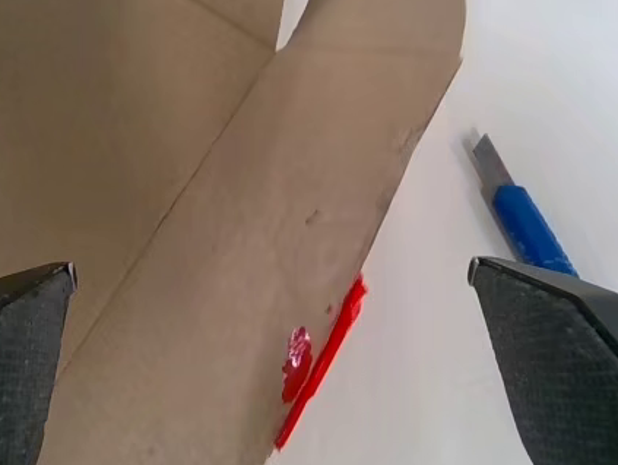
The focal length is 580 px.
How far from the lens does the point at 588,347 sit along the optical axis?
0.238 feet

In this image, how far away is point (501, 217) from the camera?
0.791ft

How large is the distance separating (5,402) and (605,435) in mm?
72

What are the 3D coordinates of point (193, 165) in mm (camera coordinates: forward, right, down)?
(204, -42, -24)

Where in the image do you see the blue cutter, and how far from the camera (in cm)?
(528, 222), 23.3 cm

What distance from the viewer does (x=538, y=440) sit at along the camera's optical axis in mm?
84

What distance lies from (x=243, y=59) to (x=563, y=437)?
7.19 inches

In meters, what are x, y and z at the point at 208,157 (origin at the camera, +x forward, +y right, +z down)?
(0.203, -0.036, -0.027)

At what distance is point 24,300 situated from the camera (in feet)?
0.252

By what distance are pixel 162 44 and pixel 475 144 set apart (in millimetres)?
140

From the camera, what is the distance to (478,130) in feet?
0.864

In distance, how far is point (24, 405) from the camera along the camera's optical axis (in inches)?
2.94

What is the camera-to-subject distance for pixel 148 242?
0.613 feet

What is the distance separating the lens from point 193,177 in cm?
19.9

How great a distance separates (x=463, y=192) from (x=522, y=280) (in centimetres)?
16.8
